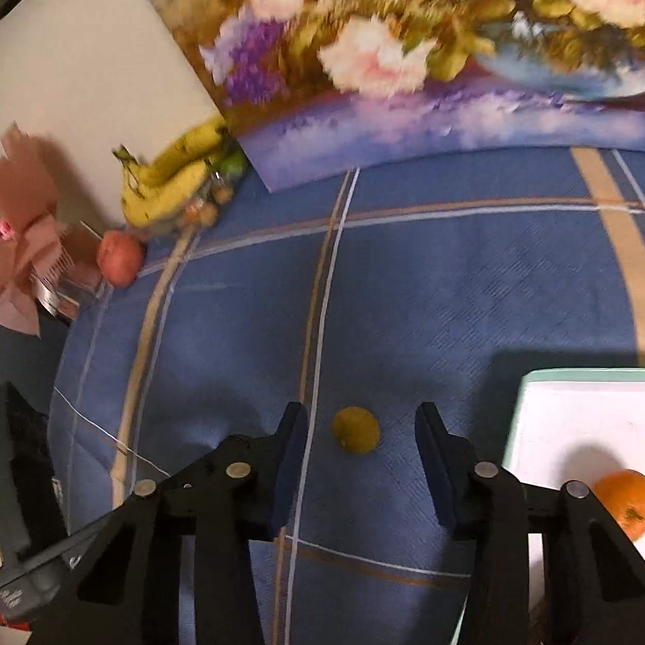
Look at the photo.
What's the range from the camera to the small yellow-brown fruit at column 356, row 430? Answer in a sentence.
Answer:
I'd estimate 15.5 cm.
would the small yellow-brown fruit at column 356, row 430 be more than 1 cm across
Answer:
yes
